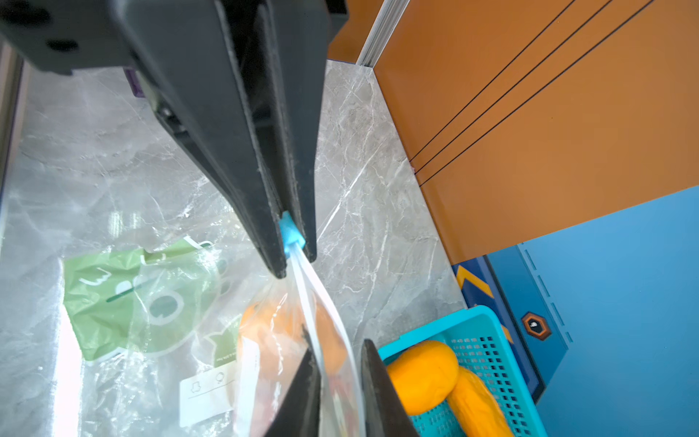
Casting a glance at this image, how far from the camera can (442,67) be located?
1.812 ft

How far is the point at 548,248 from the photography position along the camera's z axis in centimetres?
41.3

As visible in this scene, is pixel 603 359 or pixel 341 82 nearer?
pixel 603 359

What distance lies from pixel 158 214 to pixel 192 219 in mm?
46

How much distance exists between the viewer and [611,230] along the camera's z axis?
0.345m

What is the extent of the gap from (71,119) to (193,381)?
1.353ft

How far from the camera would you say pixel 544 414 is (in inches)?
17.64

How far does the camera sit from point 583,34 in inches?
13.60

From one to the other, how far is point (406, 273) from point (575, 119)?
356mm

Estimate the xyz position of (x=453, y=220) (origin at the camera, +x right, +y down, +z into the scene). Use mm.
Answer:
(262, 15, 575)

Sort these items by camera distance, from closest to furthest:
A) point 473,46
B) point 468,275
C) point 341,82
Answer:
point 473,46
point 468,275
point 341,82

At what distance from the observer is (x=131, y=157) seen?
0.393 meters

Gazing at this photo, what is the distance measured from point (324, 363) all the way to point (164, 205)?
0.407 meters

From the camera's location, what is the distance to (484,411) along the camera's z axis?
37.7cm

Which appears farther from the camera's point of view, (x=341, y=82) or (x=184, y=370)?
(x=341, y=82)

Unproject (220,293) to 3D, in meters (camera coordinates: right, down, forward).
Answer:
(-0.180, 0.111, 0.363)

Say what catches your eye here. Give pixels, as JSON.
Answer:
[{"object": "orange mango", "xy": [272, 332]}]

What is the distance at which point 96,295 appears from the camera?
28.0 centimetres
